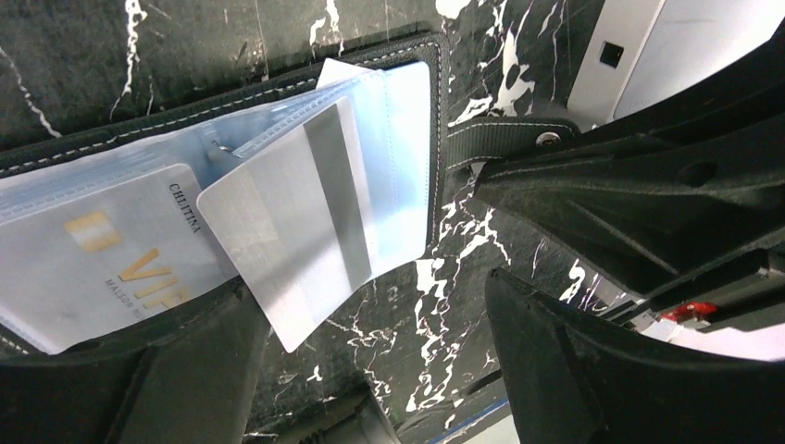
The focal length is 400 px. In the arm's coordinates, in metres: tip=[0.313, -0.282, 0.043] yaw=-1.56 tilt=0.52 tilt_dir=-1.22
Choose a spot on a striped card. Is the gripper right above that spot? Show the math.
Striped card: pixel (296, 222)
Where the gripper would land: (360, 246)
Gap right in the image ≈ -0.026 m
Gap up in the image ≈ 0.029 m
Image right, in the arm's axes = (cos(yaw), sin(yaw)) = (cos(-1.56), sin(-1.56)) = (0.011, -1.000)
Image up, in the arm's axes = (-sin(yaw), cos(yaw)) = (1.000, 0.011)
Move = gap right × image right + gap up × image up = -0.026 × (0.011, -1.000) + 0.029 × (1.000, 0.011) = (0.029, 0.026) m
Target = tip + move = (0.313, -0.282) + (0.029, 0.026) = (0.342, -0.256) m
Length of the move = √(0.029² + 0.026²) = 0.039 m
Lined up (within 0.02 m)? 0.039 ≥ 0.02, so no
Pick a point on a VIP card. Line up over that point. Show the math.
VIP card: pixel (111, 259)
Where the gripper would land: (360, 246)
Gap right in the image ≈ -0.075 m
Gap up in the image ≈ 0.037 m (measured in the arm's xy plane; from this camera angle, the point appears below the landing spot)
Image right, in the arm's axes = (cos(yaw), sin(yaw)) = (cos(-1.56), sin(-1.56)) = (0.011, -1.000)
Image up, in the arm's axes = (-sin(yaw), cos(yaw)) = (1.000, 0.011)
Move = gap right × image right + gap up × image up = -0.075 × (0.011, -1.000) + 0.037 × (1.000, 0.011) = (0.036, 0.075) m
Target = tip + move = (0.313, -0.282) + (0.036, 0.075) = (0.349, -0.207) m
Length of the move = √(0.036² + 0.075²) = 0.083 m
Already lined up (within 0.02 m)? 0.083 ≥ 0.02, so no
